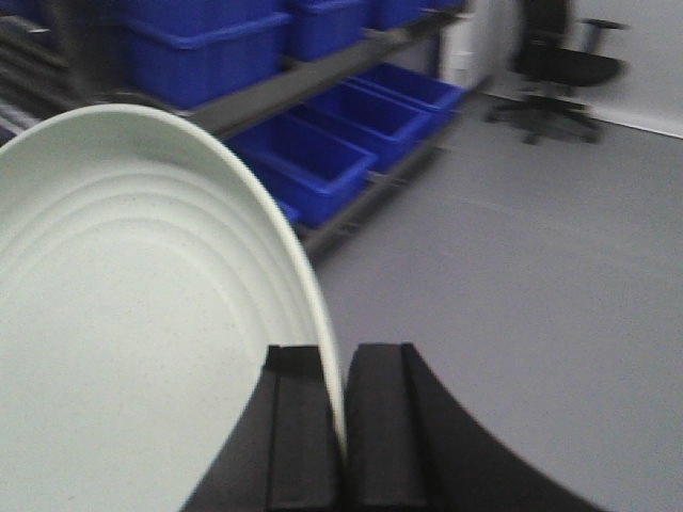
### Find the green plate. Give the pixel, then the depth in metres. Format: JSON
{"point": [127, 320], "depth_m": 0.17}

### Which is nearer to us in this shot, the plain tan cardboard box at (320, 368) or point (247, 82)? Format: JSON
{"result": null}

